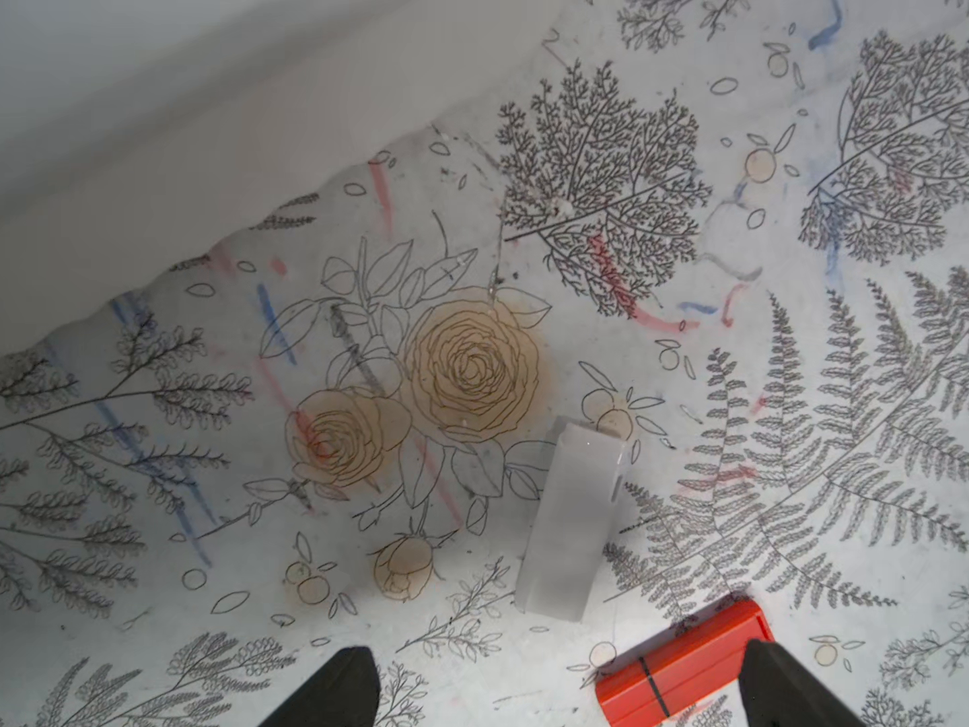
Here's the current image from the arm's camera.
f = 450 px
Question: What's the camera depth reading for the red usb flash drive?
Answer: 13.2 cm.

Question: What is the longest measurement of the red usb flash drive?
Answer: 5.3 cm.

